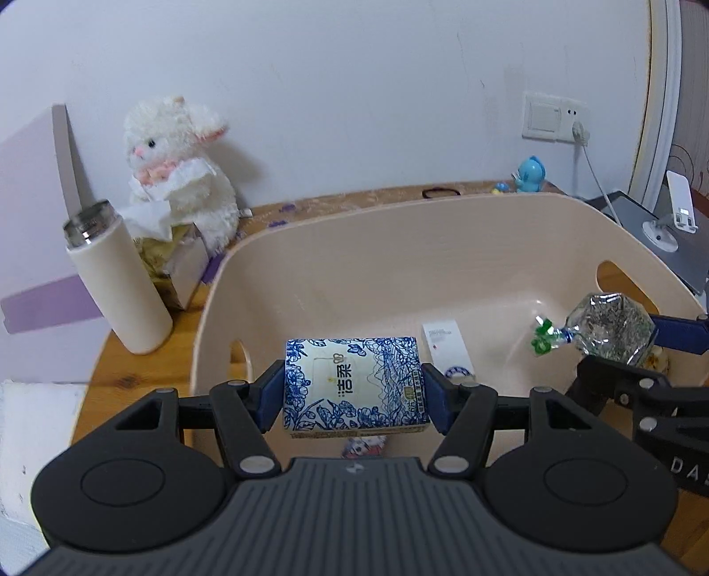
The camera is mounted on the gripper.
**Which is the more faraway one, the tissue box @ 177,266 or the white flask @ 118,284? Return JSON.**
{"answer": "tissue box"}

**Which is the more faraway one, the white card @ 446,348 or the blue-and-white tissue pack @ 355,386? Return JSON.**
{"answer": "white card"}

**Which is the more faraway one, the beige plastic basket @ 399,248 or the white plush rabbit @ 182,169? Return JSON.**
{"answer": "white plush rabbit"}

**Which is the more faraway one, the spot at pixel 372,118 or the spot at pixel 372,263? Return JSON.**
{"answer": "spot at pixel 372,118"}

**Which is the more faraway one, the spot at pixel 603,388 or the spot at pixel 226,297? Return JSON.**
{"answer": "spot at pixel 226,297"}

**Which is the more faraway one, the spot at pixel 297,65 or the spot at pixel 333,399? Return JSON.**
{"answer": "spot at pixel 297,65"}

